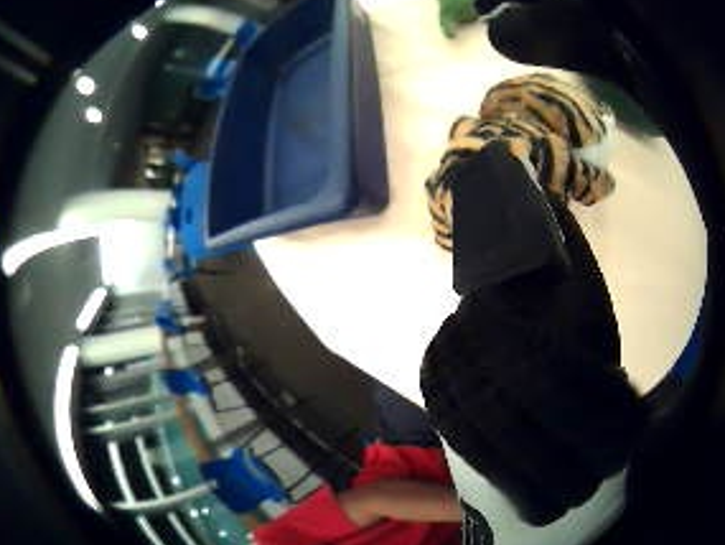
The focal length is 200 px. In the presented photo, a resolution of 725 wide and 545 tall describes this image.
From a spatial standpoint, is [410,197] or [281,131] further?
[281,131]

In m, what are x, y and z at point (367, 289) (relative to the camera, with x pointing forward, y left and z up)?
(0.207, -0.006, -0.017)

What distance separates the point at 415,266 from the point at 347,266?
75 millimetres

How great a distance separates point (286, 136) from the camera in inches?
9.09

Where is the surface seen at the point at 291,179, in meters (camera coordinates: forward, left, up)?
(0.233, 0.093, 0.124)

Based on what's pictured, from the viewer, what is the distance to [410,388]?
19.9 cm

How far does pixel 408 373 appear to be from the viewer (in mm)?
197

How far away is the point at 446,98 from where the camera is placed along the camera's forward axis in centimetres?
13.4

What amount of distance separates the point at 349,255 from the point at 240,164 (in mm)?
211

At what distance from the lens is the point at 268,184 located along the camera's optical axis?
0.256 metres

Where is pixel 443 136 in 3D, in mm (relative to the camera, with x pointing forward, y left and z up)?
(144, -76, 116)

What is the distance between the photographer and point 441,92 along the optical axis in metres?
0.135

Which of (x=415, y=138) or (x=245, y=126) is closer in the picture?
(x=415, y=138)

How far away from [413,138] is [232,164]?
0.787 ft

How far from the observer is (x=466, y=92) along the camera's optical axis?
0.405 ft

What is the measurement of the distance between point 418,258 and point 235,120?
0.321 m

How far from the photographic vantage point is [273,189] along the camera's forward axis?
25.4 centimetres

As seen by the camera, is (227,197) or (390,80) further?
(227,197)

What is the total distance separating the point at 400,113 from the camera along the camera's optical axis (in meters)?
0.158

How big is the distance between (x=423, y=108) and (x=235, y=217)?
0.261m

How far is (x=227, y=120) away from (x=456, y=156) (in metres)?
0.315
